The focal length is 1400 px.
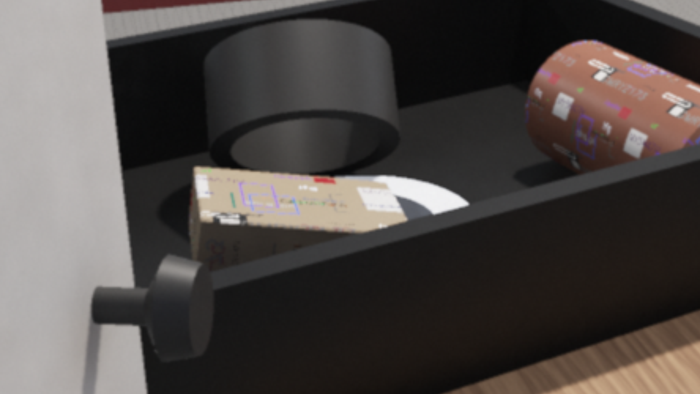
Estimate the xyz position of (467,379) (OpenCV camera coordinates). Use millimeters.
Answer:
(48, 74, 570)

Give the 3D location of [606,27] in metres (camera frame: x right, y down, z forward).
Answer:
(0.148, -0.098, 0.806)

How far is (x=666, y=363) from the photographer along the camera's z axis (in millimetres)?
582

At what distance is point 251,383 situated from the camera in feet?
1.708

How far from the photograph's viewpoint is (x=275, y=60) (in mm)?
681

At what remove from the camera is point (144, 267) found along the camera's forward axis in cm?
67.6

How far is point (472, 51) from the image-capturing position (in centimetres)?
86.7

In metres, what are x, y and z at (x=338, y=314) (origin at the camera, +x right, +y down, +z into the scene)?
(-0.004, 0.044, 0.528)

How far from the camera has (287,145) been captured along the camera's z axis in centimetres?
75.7

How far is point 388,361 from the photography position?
1.797 ft

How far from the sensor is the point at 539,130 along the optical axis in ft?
2.429

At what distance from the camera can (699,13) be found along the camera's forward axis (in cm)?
102.1
